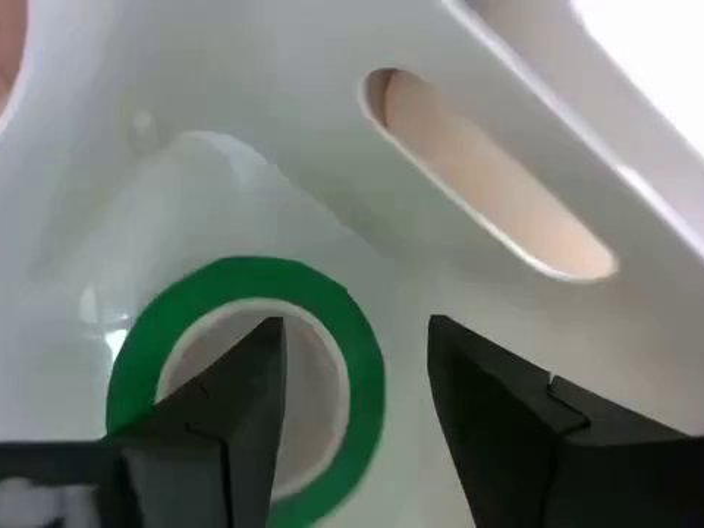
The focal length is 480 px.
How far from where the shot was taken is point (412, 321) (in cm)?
14.5

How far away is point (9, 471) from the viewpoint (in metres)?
0.032

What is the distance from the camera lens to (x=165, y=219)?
12.5cm

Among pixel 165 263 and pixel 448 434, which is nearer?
pixel 448 434

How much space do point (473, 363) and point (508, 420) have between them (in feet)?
0.043

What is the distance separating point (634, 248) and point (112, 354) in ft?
0.396

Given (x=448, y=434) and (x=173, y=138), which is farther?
(x=173, y=138)

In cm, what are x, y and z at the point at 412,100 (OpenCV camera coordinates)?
(1.4, -3.8, 11.2)

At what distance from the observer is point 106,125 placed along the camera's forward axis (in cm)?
11.6

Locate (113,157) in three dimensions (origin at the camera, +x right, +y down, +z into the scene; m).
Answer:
(-0.062, -0.028, 0.120)

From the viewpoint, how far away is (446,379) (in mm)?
95

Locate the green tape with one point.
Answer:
(363, 377)

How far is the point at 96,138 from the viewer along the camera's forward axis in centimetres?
11.5

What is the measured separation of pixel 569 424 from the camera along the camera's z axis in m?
0.064

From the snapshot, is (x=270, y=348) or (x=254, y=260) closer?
(x=270, y=348)

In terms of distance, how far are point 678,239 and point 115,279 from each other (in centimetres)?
12.4

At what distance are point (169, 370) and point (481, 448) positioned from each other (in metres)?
0.077

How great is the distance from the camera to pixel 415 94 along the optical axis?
0.369 ft
